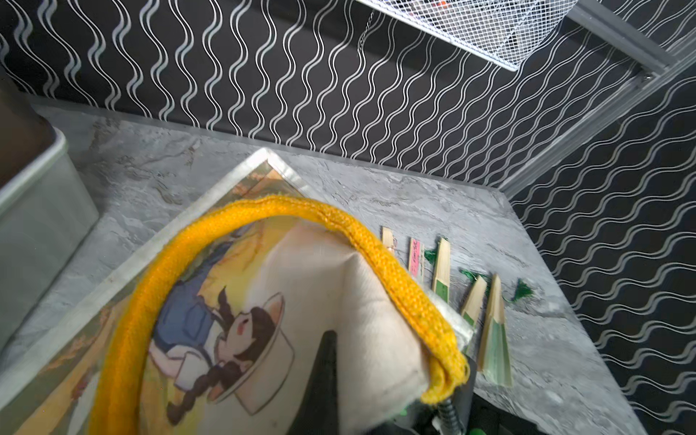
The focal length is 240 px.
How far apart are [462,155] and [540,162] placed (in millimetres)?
259

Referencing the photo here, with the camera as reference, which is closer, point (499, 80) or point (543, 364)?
point (543, 364)

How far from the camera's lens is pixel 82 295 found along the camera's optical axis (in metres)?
0.280

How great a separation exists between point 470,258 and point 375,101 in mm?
387

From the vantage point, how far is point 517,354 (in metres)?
0.451

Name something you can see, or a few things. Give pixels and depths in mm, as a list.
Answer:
- yellow handle (398,282): 94 mm

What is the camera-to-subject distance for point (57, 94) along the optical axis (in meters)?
0.415

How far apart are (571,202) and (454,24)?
62.8 centimetres

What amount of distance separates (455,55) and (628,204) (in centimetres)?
51.1

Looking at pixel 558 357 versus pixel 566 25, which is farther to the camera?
pixel 558 357

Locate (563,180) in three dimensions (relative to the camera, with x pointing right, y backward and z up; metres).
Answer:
(0.612, -0.672, 0.066)

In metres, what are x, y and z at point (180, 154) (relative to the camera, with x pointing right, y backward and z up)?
(-0.285, -0.427, 0.084)

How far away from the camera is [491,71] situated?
49.8 cm

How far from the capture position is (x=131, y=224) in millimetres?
339

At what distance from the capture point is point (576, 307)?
60.9 centimetres

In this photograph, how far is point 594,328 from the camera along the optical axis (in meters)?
0.574

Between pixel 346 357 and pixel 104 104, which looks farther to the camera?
pixel 104 104

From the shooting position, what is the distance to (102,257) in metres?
0.306
